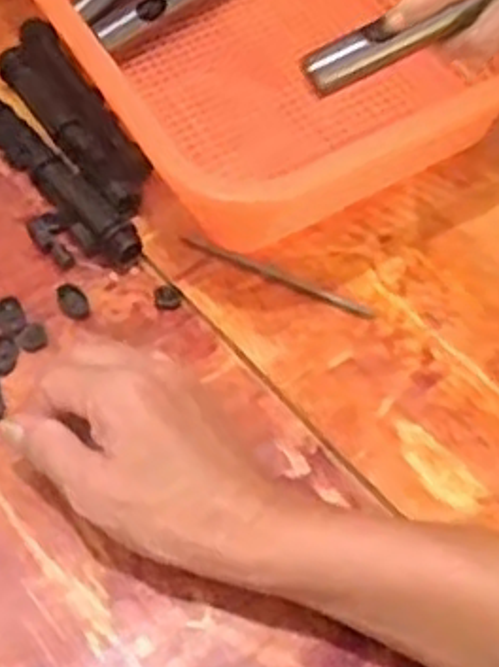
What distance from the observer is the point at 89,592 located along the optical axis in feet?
1.639

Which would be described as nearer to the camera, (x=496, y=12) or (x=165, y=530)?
(x=165, y=530)

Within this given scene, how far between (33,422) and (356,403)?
0.167 m

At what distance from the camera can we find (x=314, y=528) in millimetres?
458

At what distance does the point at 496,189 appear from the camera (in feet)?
2.075

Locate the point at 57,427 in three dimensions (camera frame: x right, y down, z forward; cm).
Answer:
(-8.8, 4.3, 49.3)

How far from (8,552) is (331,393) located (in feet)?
0.587

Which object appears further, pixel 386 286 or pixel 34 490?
pixel 386 286

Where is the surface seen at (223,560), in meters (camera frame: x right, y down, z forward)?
(-0.011, 0.094, 0.460)

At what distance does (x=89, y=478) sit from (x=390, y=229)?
0.242 m

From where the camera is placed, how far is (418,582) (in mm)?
445

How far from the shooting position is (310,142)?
63.9cm

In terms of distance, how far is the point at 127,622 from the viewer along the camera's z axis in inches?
19.43

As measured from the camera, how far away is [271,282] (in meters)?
0.595

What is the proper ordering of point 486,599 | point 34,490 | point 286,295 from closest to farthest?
1. point 486,599
2. point 34,490
3. point 286,295

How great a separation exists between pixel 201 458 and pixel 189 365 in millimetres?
102

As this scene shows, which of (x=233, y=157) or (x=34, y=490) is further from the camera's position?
(x=233, y=157)

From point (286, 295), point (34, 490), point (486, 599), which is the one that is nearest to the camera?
point (486, 599)

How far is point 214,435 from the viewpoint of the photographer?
489mm

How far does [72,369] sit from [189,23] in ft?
1.016

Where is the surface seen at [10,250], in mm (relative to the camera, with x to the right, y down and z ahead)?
(-135, -47, 593)

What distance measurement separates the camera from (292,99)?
661mm

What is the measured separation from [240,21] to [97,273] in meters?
0.226
